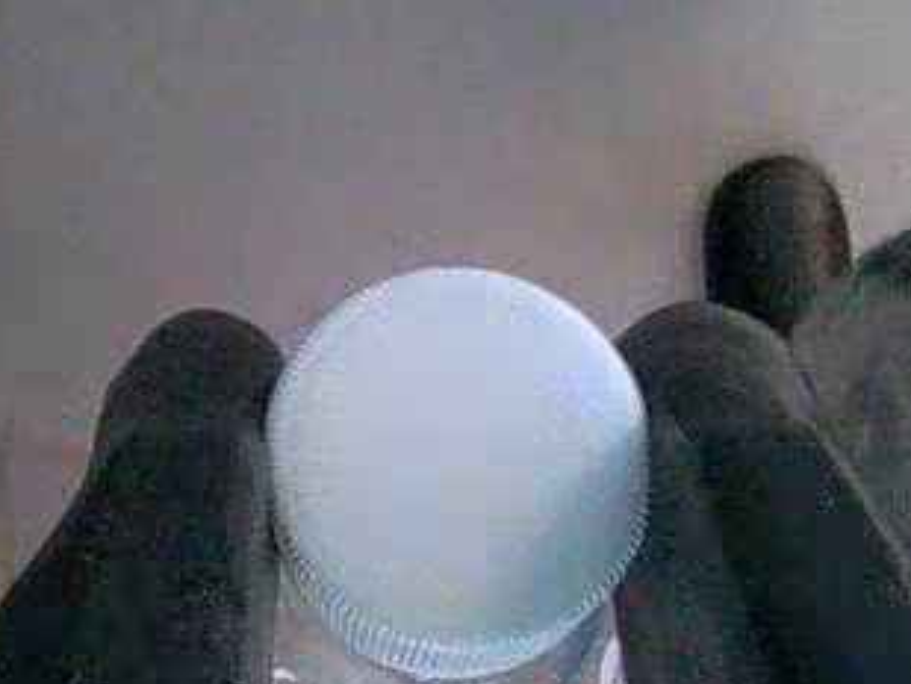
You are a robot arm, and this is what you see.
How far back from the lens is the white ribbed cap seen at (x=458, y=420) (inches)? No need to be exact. approximately 3 inches
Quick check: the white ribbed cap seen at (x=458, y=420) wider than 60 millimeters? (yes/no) no
